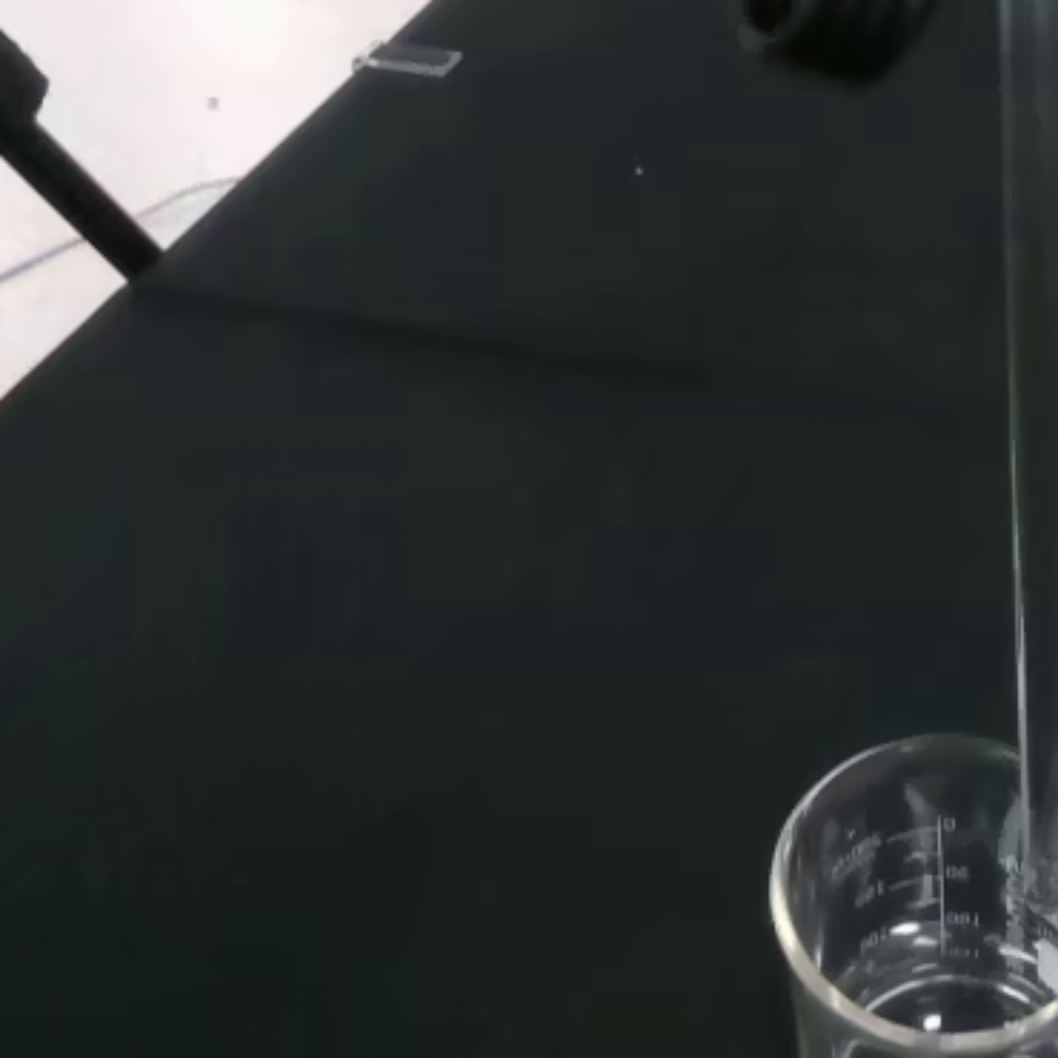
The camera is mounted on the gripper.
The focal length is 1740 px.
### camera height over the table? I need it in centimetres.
37.5 cm

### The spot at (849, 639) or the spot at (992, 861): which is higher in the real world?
the spot at (992, 861)

